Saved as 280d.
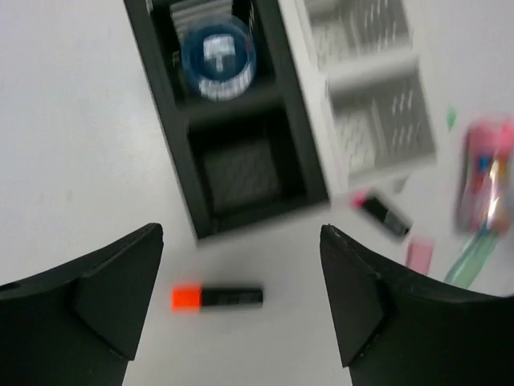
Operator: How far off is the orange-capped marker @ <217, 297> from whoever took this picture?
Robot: 356 mm, roughly.
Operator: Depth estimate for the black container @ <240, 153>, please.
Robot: That's 347 mm.
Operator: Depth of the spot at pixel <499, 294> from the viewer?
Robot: It's roughly 398 mm from the lens.
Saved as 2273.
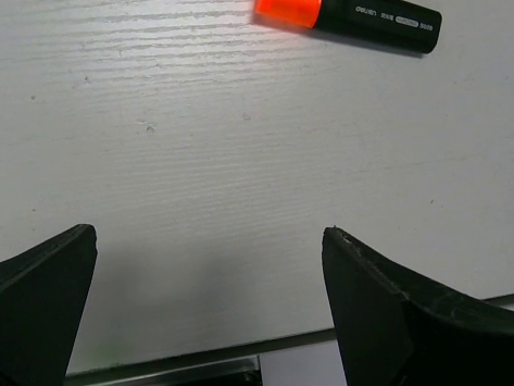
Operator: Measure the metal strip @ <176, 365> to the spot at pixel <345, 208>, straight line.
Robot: ~136 mm
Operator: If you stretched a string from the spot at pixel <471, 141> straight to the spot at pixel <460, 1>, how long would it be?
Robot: roughly 82 mm
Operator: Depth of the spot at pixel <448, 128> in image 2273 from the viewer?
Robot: Looks like 265 mm.
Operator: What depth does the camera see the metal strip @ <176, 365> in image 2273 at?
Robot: It's 249 mm away.
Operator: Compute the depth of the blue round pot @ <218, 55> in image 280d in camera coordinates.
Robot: Roughly 252 mm.
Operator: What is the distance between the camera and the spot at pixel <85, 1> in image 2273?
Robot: Depth: 214 mm.
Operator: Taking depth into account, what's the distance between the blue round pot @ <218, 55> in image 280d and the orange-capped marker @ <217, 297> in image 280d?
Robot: They're about 251 mm apart.
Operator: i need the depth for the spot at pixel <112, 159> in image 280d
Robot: I'd estimate 350 mm.
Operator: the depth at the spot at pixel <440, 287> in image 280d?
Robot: Maybe 75 mm.
